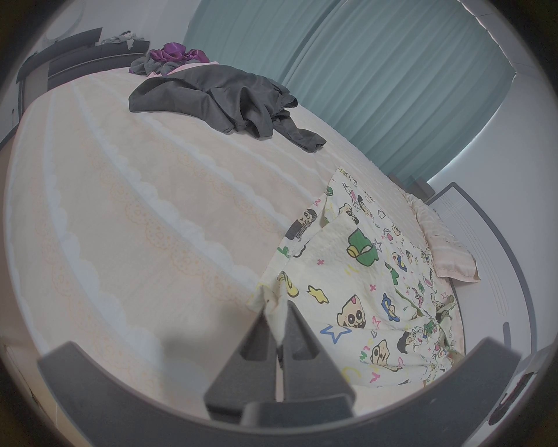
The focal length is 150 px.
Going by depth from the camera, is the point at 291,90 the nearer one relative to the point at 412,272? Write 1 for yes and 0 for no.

0

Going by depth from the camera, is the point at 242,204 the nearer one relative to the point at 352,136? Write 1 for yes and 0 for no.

1

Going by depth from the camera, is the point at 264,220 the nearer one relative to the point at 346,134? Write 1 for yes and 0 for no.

1

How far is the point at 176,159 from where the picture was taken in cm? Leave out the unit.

13.7

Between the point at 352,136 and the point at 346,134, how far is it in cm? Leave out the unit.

6.5

